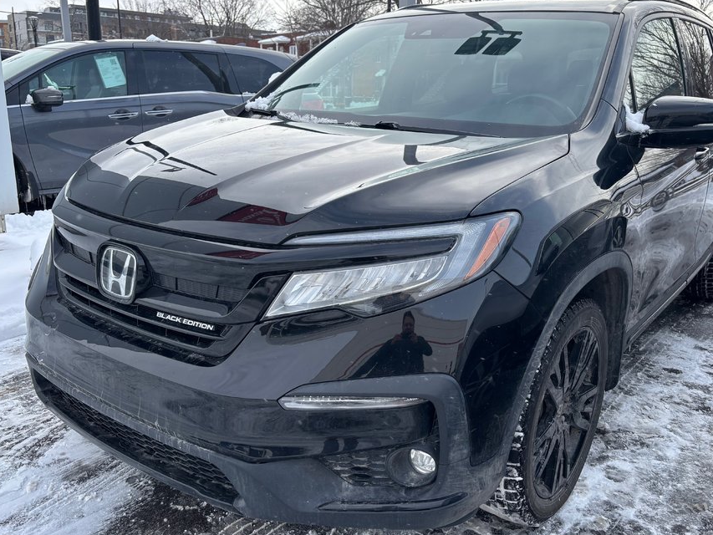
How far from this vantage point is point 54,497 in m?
2.46

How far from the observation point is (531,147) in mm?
2224

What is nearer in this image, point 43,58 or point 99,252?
point 99,252

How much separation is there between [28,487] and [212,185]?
139 centimetres

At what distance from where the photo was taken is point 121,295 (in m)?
1.97

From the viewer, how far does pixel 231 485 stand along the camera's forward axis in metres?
1.83

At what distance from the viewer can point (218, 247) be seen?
1.80 meters

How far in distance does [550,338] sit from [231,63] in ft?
20.9

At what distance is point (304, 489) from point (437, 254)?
70 centimetres

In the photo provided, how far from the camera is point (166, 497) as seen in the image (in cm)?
246

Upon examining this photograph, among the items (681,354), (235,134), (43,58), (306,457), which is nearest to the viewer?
(306,457)

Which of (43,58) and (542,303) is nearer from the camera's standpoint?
(542,303)

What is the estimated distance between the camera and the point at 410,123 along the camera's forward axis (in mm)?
2702

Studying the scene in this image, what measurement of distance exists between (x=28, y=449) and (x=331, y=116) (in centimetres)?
183

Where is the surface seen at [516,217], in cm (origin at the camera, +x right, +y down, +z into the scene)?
(45, -14, 188)

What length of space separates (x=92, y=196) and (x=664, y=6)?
284cm

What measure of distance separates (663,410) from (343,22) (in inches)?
903

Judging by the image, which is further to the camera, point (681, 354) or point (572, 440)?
point (681, 354)

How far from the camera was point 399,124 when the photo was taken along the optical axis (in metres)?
2.69

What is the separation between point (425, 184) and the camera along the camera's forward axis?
1941 millimetres

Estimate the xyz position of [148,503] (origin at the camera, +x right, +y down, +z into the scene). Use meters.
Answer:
(-0.73, 0.83, 2.43)

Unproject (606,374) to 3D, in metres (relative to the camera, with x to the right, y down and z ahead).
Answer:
(0.96, 0.41, 2.60)

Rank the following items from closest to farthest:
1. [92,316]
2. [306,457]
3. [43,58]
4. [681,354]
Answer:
[306,457]
[92,316]
[681,354]
[43,58]
